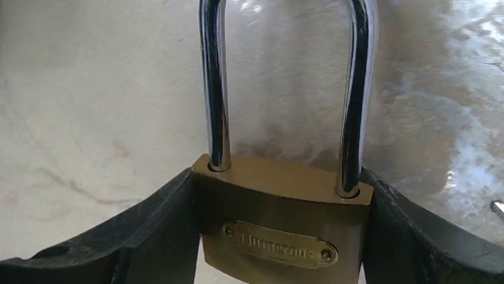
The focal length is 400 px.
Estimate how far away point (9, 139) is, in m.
0.196
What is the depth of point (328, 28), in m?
0.133
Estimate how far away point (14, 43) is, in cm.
17.1
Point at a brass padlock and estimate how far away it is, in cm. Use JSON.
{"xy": [282, 222], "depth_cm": 12.2}
